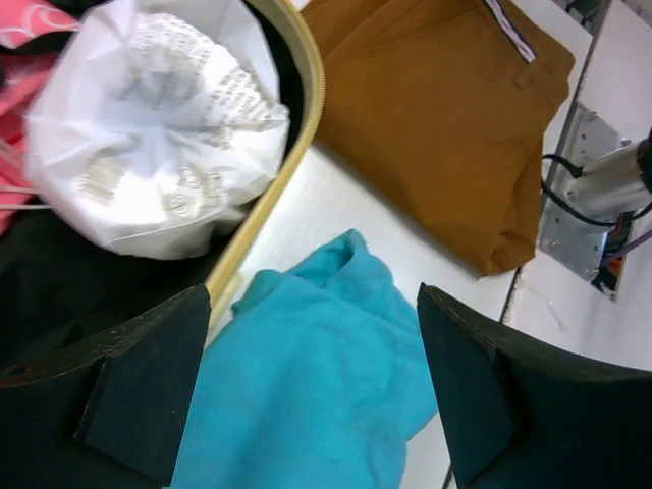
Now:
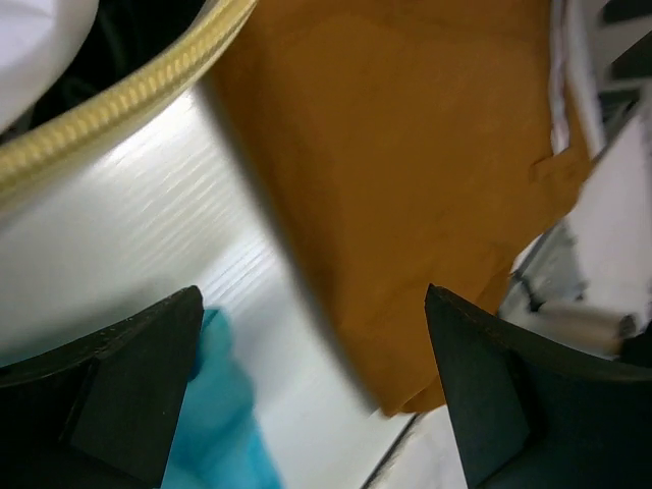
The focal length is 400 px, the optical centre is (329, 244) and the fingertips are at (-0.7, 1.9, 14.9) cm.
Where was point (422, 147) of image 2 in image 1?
[425, 104]
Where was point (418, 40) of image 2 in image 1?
[393, 52]
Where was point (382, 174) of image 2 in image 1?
[407, 129]
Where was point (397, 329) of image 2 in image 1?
[461, 211]
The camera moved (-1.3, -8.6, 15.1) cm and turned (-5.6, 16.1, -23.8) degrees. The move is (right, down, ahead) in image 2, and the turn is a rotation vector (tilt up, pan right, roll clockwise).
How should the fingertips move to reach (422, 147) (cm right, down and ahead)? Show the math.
Match in image 1: (425, 104)
Lens distortion: small
Without the rotation = (425, 104) rotated by (5.6, -16.1, 23.8) degrees = (371, 95)
Shift in y = 95 - 147 = -52 px
Pixels from centre = 95 - 244 = -149 px
Depth = (focal length * move down - pixels from centre * move ahead) / shift = (400 * (-8.6) - (-149) * 15.1) / (-52) = (-3440 - (-2249.9)) / (-52) = -1190.1 / (-52) = 22.9 cm
Right of the camera = (x - centre x) * depth / focal length = (422 - 329) * 22.9 / 400 = 5.3 cm
Down from the camera = (y - centre y) * depth / focal length = (147 - 244) * 22.9 / 400 = -5.6 cm
From the fingertips = (right, down, depth) - fingertips = (5.3, -5.6, 22.9) - (-0.7, 1.9, 14.9) = (6.0, -7.5, 8.0) cm
If I closed now, would that point be between the fingertips? no
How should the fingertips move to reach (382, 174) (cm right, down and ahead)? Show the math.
Match in image 1: (407, 129)
Lens distortion: small
Without the rotation = (407, 129) rotated by (5.6, -16.1, 23.8) degrees = (345, 109)
Shift in y = 109 - 174 = -65 px
Pixels from centre = 109 - 244 = -135 px
Depth = (focal length * move down - pixels from centre * move ahead) / shift = (400 * (-8.6) - (-135) * 15.1) / (-65) = (-3440 - (-2038.5)) / (-65) = -1401.5 / (-65) = 21.6 cm
Right of the camera = (x - centre x) * depth / focal length = (382 - 329) * 21.6 / 400 = 2.9 cm
Down from the camera = (y - centre y) * depth / focal length = (174 - 244) * 21.6 / 400 = -3.8 cm
From the fingertips = (right, down, depth) - fingertips = (2.9, -3.8, 21.6) - (-0.7, 1.9, 14.9) = (3.6, -5.7, 6.7) cm
If I closed now, would that point be between the fingertips? no
